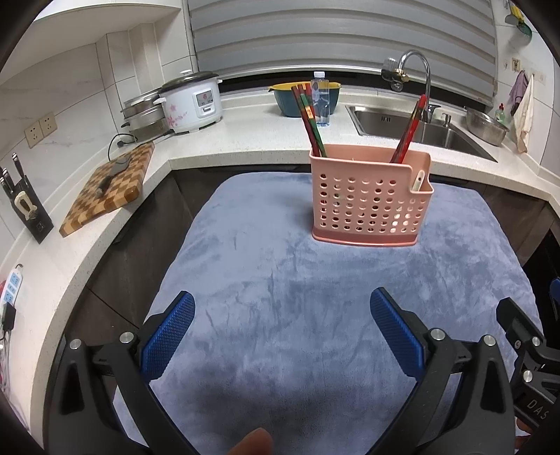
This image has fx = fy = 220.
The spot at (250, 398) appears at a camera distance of 18.0 cm.
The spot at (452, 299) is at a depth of 22.4 cm.
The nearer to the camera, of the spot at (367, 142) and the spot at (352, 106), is the spot at (367, 142).
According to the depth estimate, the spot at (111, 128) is 77.8 cm from the camera.
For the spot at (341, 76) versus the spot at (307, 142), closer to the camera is the spot at (307, 142).
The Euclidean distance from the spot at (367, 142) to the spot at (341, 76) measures 62.0 cm.
